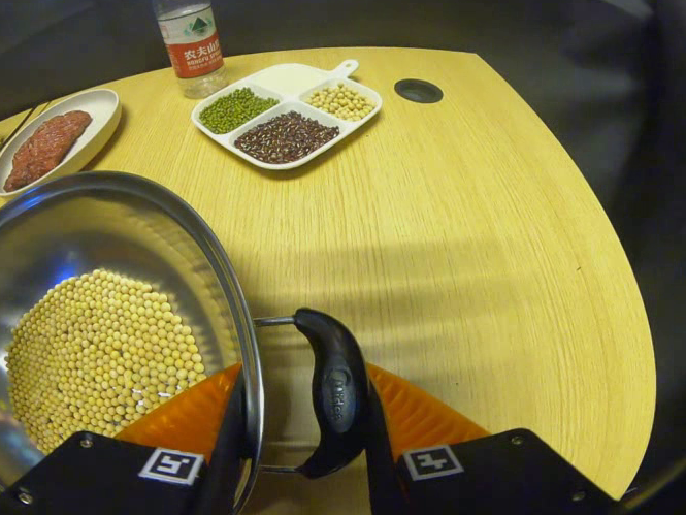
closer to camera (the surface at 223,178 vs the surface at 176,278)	surface at 176,278
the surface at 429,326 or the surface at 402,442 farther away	surface at 429,326
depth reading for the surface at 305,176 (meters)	0.255
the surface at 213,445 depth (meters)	0.077
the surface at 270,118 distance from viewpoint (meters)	0.279
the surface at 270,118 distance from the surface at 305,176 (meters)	0.087
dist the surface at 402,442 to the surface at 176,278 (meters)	0.167
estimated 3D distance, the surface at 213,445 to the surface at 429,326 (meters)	0.145
